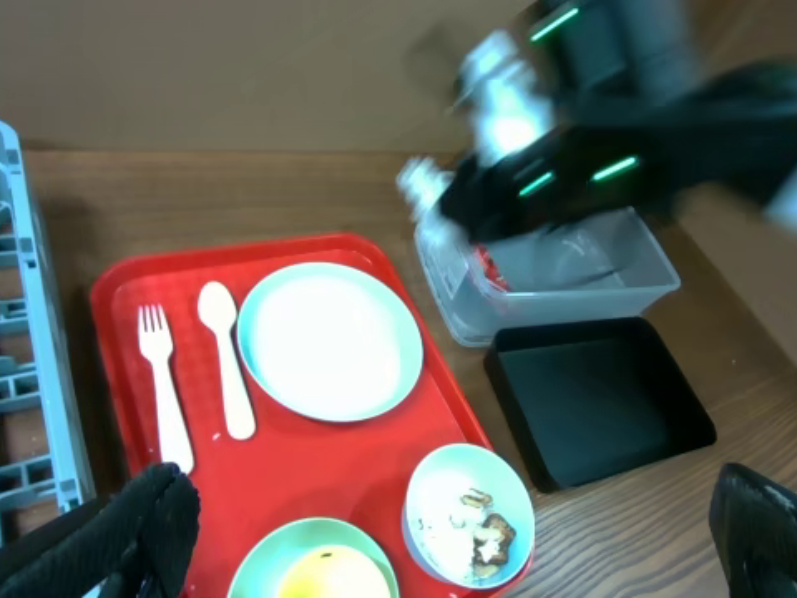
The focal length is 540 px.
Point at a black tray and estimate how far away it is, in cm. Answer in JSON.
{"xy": [603, 409], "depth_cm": 64.6}
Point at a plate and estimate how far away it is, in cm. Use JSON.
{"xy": [326, 331], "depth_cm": 55.1}
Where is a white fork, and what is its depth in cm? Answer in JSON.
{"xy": [156, 338], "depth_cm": 47.1}
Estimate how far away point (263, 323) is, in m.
0.524
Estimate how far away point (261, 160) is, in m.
0.665
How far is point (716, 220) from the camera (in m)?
0.949
